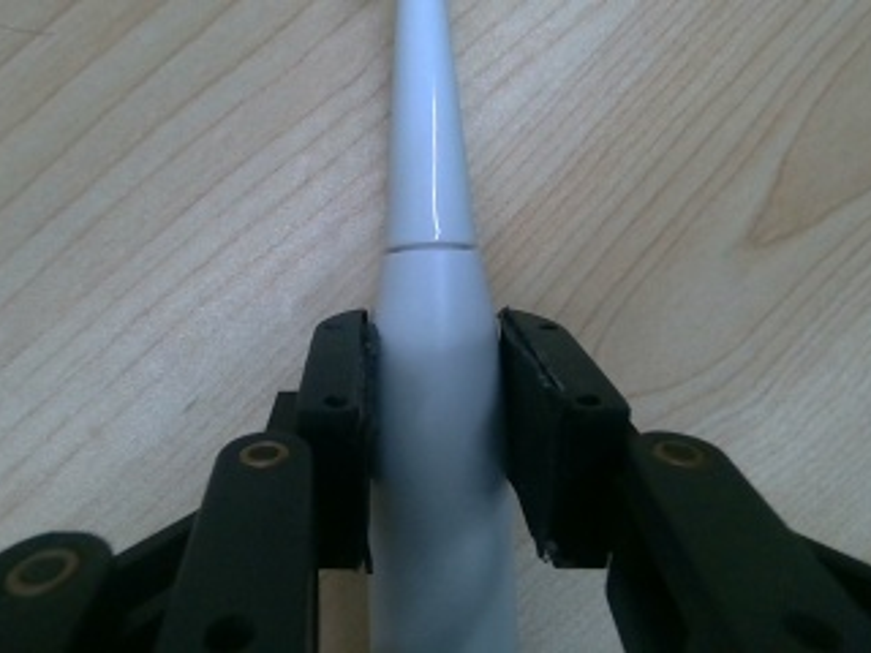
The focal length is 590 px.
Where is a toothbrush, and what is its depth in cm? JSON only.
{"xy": [442, 602], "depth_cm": 8.6}
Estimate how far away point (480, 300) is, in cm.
9.1
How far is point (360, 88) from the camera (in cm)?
11.4
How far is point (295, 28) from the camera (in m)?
0.114
